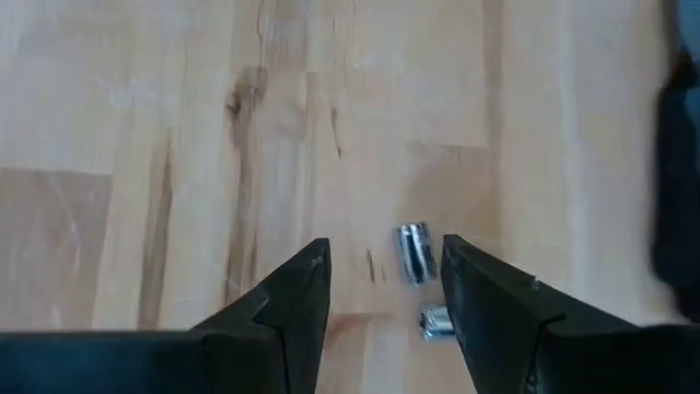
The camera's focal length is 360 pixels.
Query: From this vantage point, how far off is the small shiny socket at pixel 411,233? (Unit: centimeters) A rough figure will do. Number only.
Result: 17
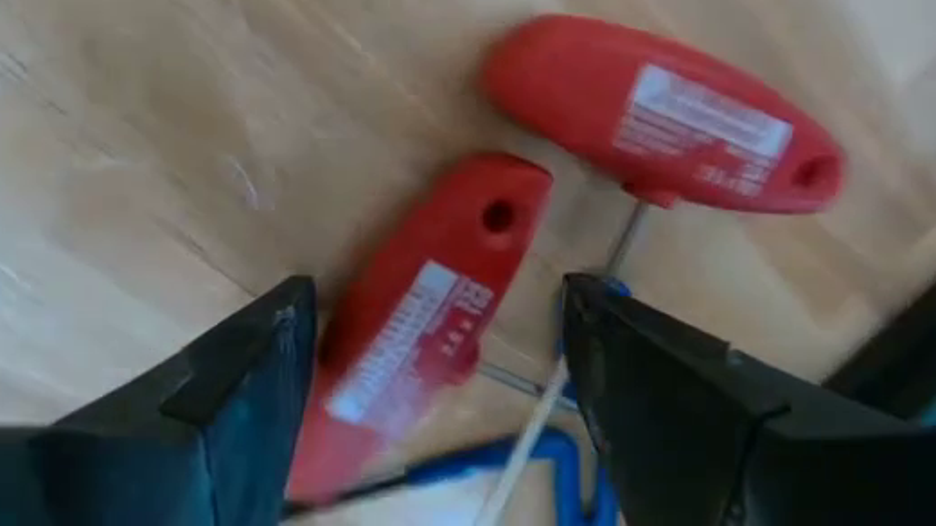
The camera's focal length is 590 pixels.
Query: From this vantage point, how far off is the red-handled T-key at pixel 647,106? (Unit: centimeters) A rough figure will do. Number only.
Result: 10
